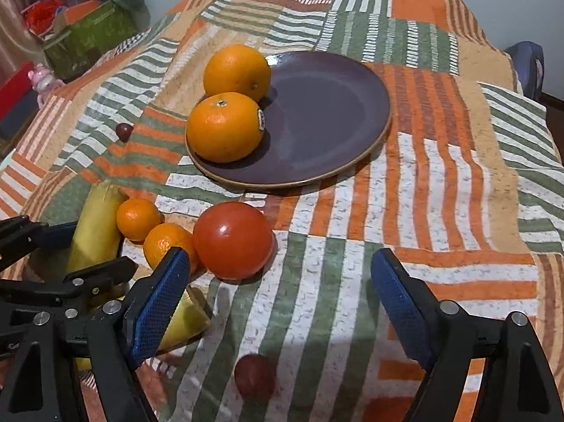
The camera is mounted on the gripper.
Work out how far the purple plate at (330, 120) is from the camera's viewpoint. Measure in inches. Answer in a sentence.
Looking through the camera, the purple plate at (330, 120) is about 9.0 inches away.
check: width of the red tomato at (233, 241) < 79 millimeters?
yes
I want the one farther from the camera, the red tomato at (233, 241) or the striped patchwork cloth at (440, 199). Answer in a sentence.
Of the pair the red tomato at (233, 241) and the striped patchwork cloth at (440, 199), the one farther out is the striped patchwork cloth.
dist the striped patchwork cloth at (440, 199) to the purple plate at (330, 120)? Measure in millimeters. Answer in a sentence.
Measured in 3D, the distance from the striped patchwork cloth at (440, 199) to the purple plate at (330, 120) is 113 millimeters.
